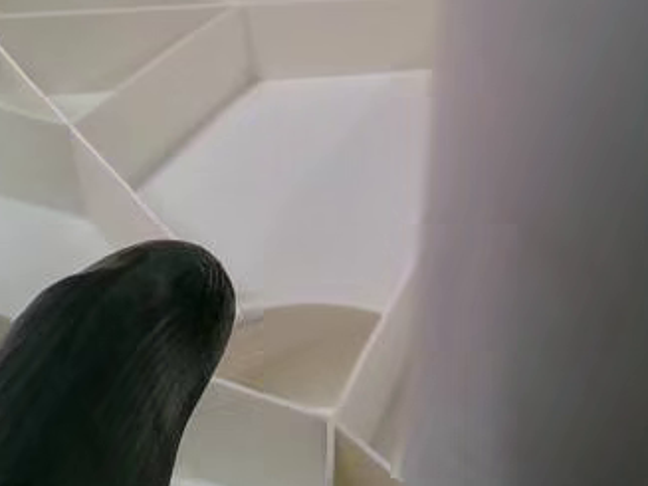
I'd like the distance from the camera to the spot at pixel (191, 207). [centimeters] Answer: about 21.0 cm
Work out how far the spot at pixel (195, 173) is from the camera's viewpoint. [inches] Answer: about 8.8 in
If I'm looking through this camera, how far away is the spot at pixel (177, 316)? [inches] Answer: about 3.3 in
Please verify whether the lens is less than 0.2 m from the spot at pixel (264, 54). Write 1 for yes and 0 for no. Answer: 0
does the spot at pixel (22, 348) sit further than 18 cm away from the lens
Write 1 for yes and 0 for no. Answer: 0
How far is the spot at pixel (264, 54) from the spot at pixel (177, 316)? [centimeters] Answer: about 20.3 cm
